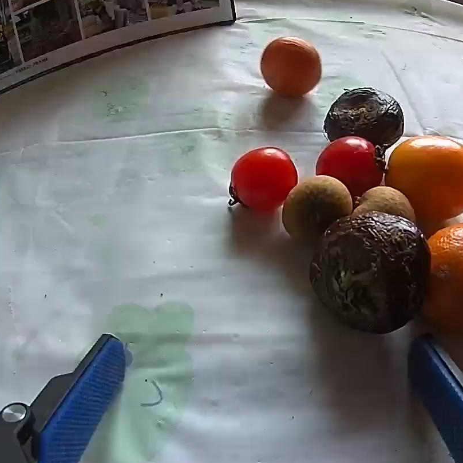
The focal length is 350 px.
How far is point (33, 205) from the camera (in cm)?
15.7
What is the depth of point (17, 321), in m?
0.12
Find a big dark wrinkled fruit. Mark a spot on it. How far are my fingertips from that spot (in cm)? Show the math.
Where the fingertips would meet: at (263, 332), depth ≈ 13.1 cm
Big dark wrinkled fruit: at (370, 264), depth ≈ 9.9 cm
Forward = object depth − fingertip depth = 9.9 − 13.1 = -3.2 cm
Right of the fingertips ≈ 3.1 cm
Down from the fingertips ≈ -2.8 cm
Total distance = √(forward² + right² + down²) = √((-3.2)² + 3.1² + (-2.8)²) = 5.3 cm
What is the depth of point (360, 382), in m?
0.11
